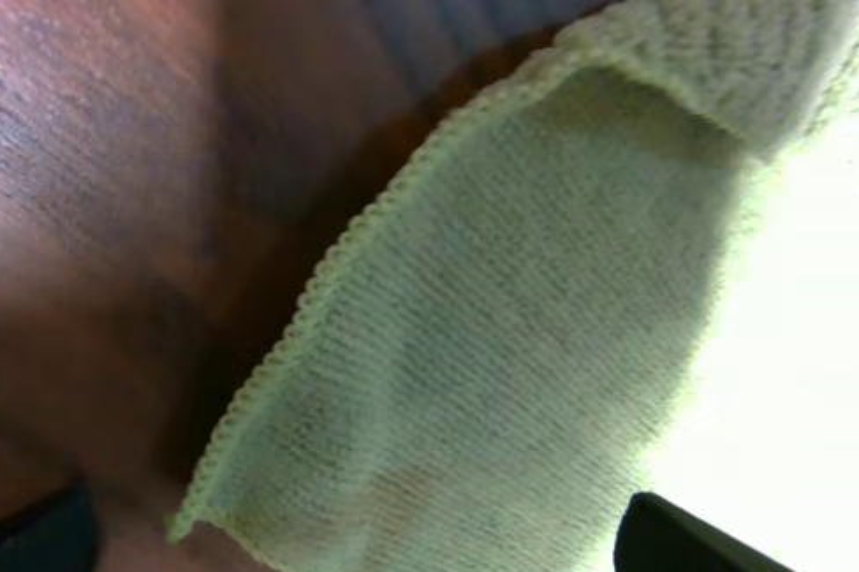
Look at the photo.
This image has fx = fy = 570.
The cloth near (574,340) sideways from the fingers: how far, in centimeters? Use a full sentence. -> Compared with the fingertips, the cloth near (574,340) sits off to the side by 4.8 centimeters right.
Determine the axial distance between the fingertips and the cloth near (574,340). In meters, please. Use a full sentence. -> The cloth near (574,340) lies ahead of the gripper tips, along the gripper axis, by 0.034 meters.
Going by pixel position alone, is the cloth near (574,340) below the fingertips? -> No.
